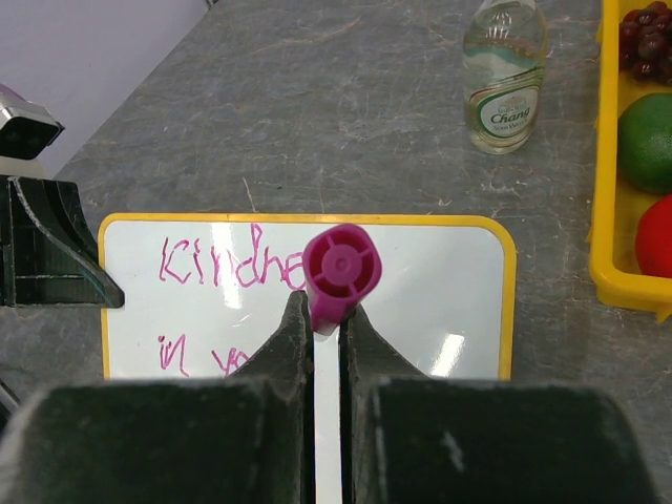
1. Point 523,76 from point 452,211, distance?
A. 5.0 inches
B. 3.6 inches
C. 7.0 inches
A
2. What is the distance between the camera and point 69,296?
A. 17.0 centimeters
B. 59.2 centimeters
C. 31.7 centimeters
C
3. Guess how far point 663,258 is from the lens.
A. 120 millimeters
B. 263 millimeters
B
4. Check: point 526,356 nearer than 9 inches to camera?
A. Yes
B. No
B
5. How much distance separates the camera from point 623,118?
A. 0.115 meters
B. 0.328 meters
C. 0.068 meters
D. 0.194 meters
B
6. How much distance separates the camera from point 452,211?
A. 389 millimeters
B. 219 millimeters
A
